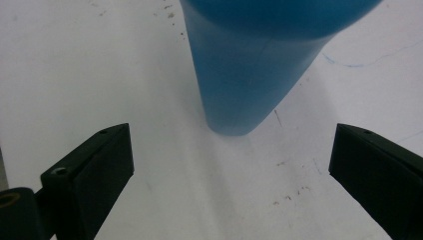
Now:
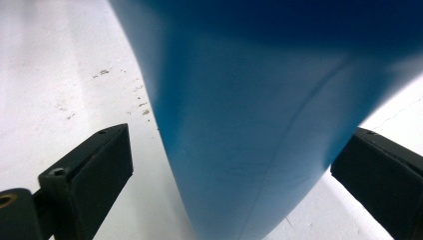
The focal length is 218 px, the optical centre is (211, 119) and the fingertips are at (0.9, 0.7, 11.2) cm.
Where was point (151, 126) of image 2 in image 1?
[175, 30]
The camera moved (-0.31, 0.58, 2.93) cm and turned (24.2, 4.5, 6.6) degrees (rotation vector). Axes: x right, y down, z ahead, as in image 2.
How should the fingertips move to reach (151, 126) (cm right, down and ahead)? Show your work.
Match in image 1: (175, 30)
Lens distortion: small
With the camera's turn undone = (175, 30) rotated by (-24.2, -4.5, -6.6) degrees = (156, 131)
Parallax in x = 156 - 151 = 5 px, too small to triangulate
Depth: about 19.0 cm
Right of the camera = (x - centre x) * depth / focal length = (151 - 211) * 19.0 / 218 = -5.2 cm
Down from the camera = (y - centre y) * depth / focal length = (126 - 119) * 19.0 / 218 = 0.6 cm
Offset = (right, down, depth) - fingertips = (-5.2, 0.6, 19.0) - (0.9, 0.7, 11.2) = (-6.1, -0.1, 7.8) cm
Between the fingers? no
